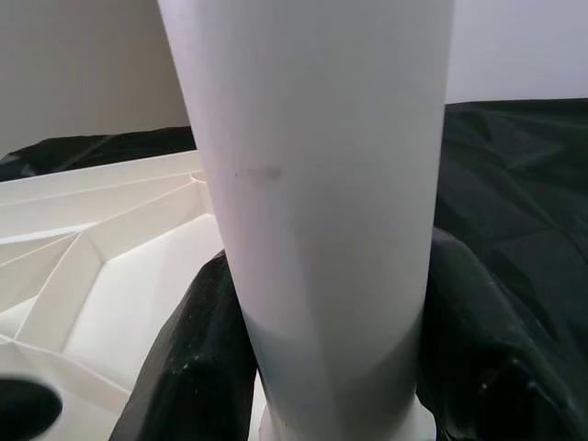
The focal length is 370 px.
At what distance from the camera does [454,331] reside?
0.187 feet

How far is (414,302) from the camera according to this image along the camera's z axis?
0.060 meters

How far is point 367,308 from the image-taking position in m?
0.055

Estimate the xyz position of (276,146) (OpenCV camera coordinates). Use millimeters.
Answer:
(-2, -9, 50)

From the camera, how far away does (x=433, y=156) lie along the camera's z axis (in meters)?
0.056

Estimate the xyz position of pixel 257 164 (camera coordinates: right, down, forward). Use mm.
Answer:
(-5, -7, 52)

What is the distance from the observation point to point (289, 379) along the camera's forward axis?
0.064 metres

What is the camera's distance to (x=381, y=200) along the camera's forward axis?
52 mm

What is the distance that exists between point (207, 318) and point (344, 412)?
0.096ft

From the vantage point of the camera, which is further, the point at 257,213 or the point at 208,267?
the point at 208,267

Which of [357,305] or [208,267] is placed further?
[208,267]

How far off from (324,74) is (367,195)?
17mm

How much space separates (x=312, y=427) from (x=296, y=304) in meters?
0.029

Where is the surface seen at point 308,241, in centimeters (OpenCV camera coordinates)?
(0.2, 0.4, 5.2)

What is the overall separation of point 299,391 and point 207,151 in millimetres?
44

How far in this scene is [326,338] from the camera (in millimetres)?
57

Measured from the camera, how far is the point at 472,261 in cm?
6.6

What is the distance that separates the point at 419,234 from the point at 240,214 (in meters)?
0.027

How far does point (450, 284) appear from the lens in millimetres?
61
